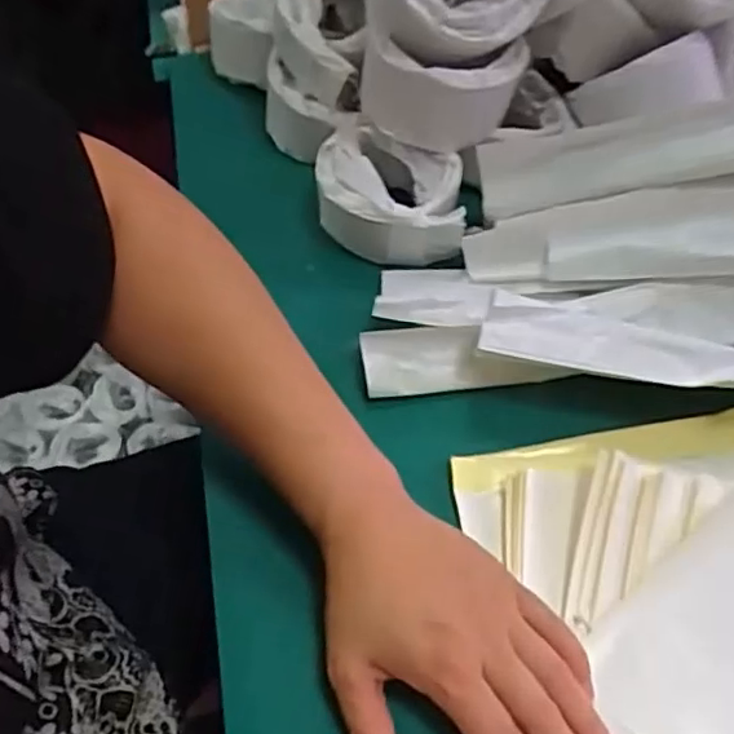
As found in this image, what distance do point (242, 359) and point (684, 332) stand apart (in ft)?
0.798

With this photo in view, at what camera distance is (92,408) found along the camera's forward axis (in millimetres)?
1174

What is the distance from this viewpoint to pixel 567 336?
0.401 m

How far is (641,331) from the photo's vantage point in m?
0.410

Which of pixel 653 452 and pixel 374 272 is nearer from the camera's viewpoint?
pixel 653 452

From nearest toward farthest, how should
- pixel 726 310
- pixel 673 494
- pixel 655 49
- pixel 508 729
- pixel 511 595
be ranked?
pixel 508 729 → pixel 511 595 → pixel 673 494 → pixel 726 310 → pixel 655 49

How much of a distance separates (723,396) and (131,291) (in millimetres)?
325

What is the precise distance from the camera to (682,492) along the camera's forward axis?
385 mm

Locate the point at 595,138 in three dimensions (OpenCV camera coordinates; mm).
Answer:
(136, -136, 449)

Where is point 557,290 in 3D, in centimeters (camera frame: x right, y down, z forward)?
(11.4, -4.6, 44.5)

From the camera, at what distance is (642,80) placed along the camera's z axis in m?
0.487

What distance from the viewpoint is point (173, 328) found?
0.346m

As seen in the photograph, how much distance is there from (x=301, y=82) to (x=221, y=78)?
0.422 feet

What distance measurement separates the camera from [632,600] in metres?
0.357

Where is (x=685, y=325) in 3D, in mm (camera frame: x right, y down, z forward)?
(177, -23, 415)

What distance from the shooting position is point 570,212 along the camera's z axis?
0.455 meters

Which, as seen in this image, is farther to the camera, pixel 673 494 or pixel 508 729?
pixel 673 494

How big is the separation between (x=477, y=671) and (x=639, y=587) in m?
0.104

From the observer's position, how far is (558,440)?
1.343 feet

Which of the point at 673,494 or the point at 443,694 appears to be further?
the point at 673,494

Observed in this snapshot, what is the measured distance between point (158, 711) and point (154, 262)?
0.266m

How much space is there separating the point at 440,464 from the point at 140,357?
17.1cm

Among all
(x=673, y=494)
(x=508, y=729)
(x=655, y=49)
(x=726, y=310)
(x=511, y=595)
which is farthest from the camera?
(x=655, y=49)
